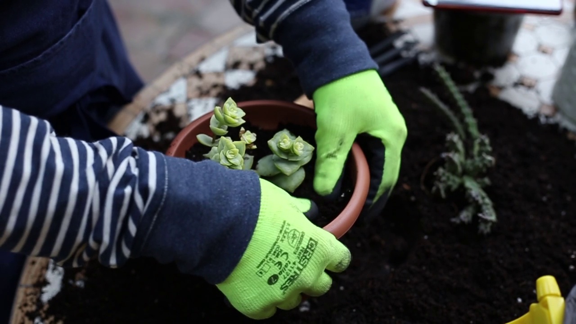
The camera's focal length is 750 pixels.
The gardening glove at (362, 125) — how wide is it in reality? 9.6 centimetres
Along the viewing direction, how far away is the black plastic pot at (475, 36)? 111.2 centimetres
The green plant at (464, 159) width? 7.3 centimetres
closer to camera: the pot rim at (356, 164) or the green plant at (464, 159)? the pot rim
